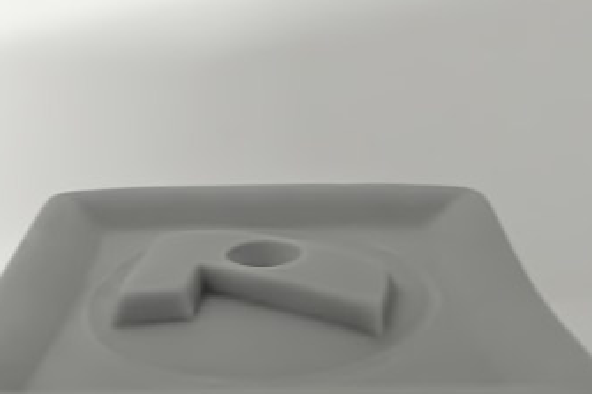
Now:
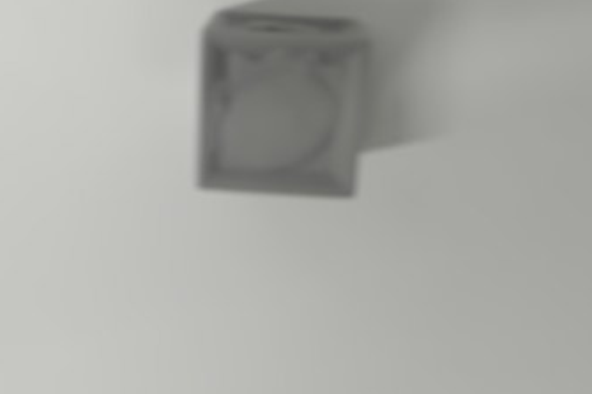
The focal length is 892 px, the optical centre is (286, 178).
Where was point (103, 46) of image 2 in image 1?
out of view
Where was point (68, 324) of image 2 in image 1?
out of view
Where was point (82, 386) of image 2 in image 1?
out of view
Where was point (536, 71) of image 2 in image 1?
out of view
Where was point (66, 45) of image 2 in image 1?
out of view
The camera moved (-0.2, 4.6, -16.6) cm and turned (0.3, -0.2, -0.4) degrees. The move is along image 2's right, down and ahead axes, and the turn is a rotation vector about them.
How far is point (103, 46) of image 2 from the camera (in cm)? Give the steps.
Match in image 1: out of view, so can't triangulate
Depth ≈ 33.6 cm
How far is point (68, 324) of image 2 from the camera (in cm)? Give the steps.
Match in image 1: out of view, so can't triangulate
Depth ≈ 36.9 cm
